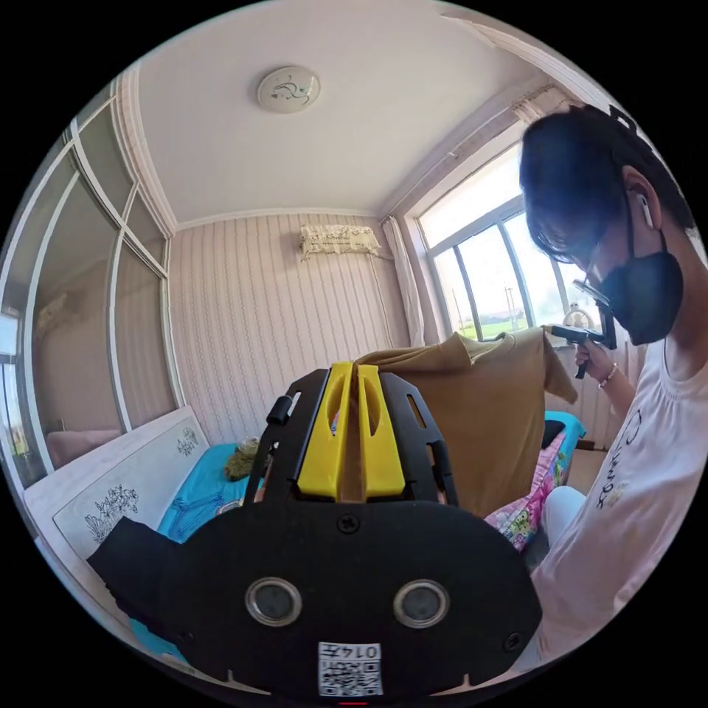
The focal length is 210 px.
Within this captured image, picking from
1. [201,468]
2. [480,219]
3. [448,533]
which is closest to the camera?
[448,533]

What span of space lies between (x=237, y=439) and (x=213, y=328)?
1.120 meters

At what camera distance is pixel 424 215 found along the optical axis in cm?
223.9

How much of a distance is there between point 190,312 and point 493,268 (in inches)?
119.69

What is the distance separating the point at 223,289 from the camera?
178.2 centimetres

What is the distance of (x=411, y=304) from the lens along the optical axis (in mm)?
2402

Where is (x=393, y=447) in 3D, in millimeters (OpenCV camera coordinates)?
(13, 32, 73)

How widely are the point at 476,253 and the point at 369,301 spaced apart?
1349 millimetres

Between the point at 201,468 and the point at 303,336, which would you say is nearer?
the point at 201,468

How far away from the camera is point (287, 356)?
6.734 feet

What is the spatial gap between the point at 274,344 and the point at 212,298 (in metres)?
0.823

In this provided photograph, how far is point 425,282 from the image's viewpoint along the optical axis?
7.552ft

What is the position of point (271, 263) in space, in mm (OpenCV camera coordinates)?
(-928, -1042, 1983)

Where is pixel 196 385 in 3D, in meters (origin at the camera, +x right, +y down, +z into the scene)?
(-1.560, 0.240, 1.651)

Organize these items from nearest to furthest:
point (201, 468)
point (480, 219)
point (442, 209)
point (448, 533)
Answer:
point (448, 533)
point (201, 468)
point (480, 219)
point (442, 209)

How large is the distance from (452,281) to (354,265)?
119.0cm

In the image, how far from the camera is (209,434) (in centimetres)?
167.2

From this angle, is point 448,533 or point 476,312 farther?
point 476,312

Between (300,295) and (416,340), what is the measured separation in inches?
55.43

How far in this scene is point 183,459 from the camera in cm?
106.2

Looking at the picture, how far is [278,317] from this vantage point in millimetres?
2019

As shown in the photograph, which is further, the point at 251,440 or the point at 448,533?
the point at 251,440

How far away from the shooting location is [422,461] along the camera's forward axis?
6.7 cm
